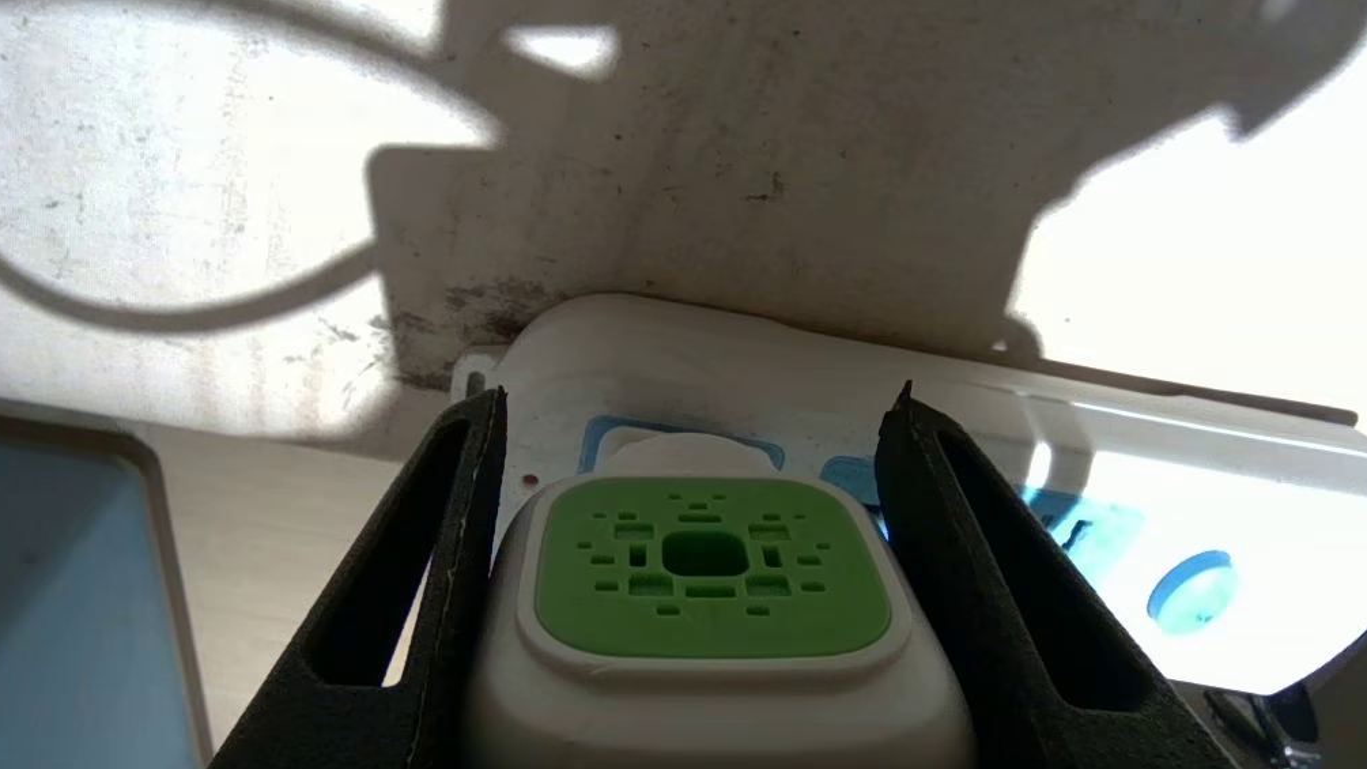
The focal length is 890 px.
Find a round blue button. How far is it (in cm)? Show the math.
Position in the image: (1194, 591)
Opposite edges: (1157, 623), (1232, 563)
Span in pixels = sqrt((1232 - 1157)^2 + (623 - 563)^2) = 96 px
Real span ≈ 1.6 cm
Distance = focal length * real span / span in pixels = 890 * 1.6 / 96 = 14.8 cm
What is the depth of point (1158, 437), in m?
0.149
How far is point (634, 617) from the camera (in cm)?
8.0
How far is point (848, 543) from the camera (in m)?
0.089
